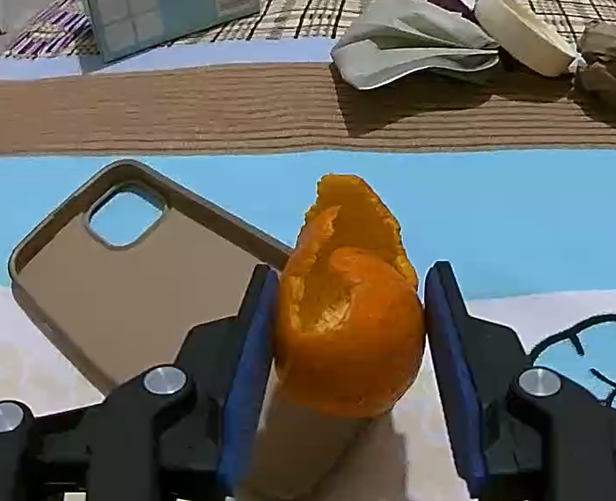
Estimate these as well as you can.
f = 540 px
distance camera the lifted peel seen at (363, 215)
5.0 in from the camera.
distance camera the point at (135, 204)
8.7 in from the camera.
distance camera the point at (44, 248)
8.2 in from the camera.
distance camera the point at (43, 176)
9.3 in from the camera.
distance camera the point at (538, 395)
2.8 in from the camera.
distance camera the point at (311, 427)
6.2 in from the camera.
